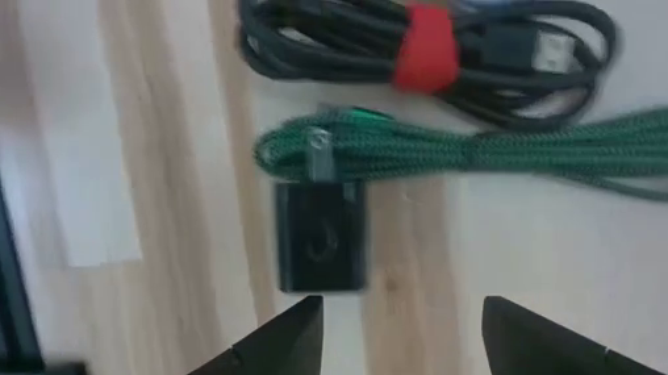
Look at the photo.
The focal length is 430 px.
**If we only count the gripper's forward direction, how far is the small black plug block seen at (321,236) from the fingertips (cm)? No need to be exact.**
4 centimetres

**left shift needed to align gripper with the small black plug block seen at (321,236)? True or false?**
true

